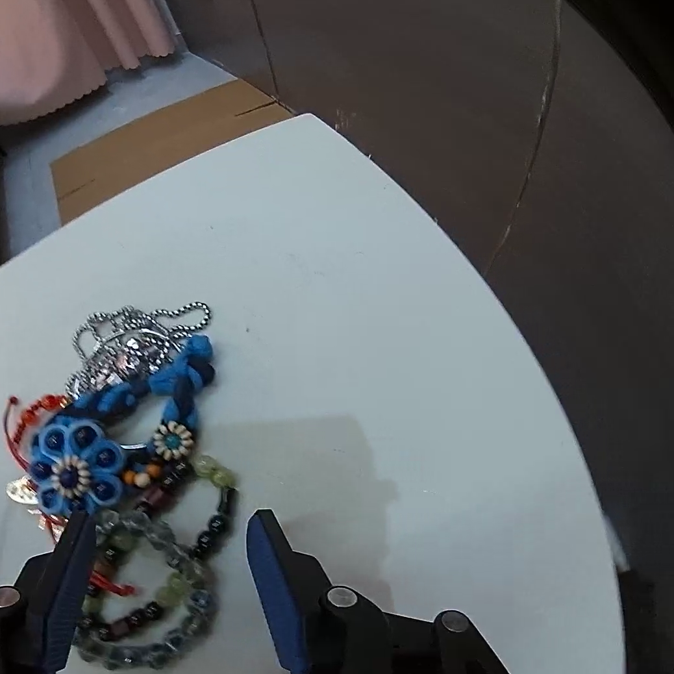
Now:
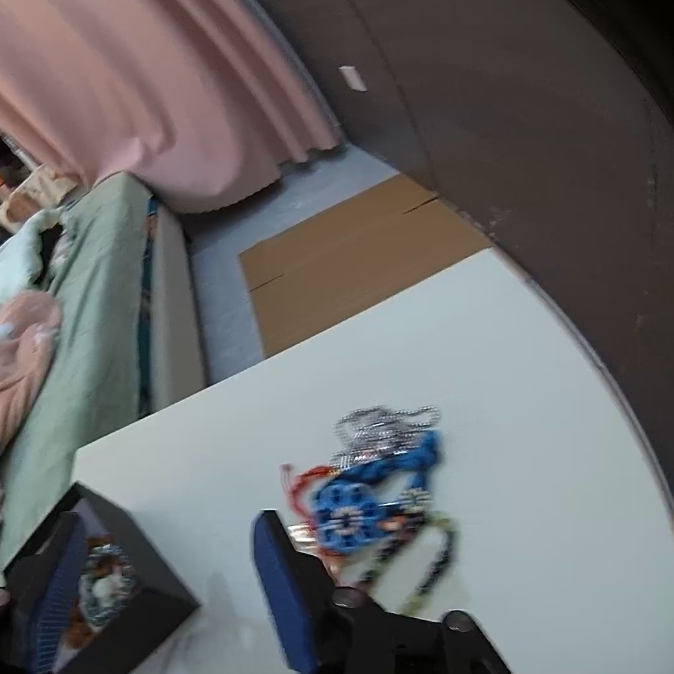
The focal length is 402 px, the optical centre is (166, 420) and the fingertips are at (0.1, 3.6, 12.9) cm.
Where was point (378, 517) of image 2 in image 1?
[118, 467]
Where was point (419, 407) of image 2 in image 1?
[186, 304]
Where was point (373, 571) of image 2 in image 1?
[118, 545]
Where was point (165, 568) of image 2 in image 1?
out of view
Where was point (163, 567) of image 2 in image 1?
out of view
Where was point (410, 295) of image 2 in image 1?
[196, 162]
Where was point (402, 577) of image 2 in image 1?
[163, 552]
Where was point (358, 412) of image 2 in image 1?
[101, 317]
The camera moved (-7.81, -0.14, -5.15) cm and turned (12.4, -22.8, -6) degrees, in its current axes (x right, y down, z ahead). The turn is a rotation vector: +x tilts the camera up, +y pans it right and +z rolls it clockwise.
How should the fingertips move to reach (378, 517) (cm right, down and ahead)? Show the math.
Same point in image 1: (118, 467)
Lens distortion: too large to triangulate
Depth by eye ≈ 19.1 cm
Right of the camera ≈ 11.5 cm
Down from the camera ≈ 5.2 cm
From the fingertips = (right, down, depth) - fingertips = (11.5, 5.2, 19.1) - (0.1, 3.6, 12.9) = (11.4, 1.6, 6.2) cm
Is that point where the fingertips would close? no
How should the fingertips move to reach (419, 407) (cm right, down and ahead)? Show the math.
Same point in image 1: (186, 304)
Lens distortion: too large to triangulate
Depth by eye ≈ 21.4 cm
Right of the camera ≈ 15.8 cm
Down from the camera ≈ -0.8 cm
From the fingertips = (right, down, depth) - fingertips = (15.8, -0.8, 21.4) - (0.1, 3.6, 12.9) = (15.7, -4.4, 8.5) cm
Is that point where the fingertips would close? no
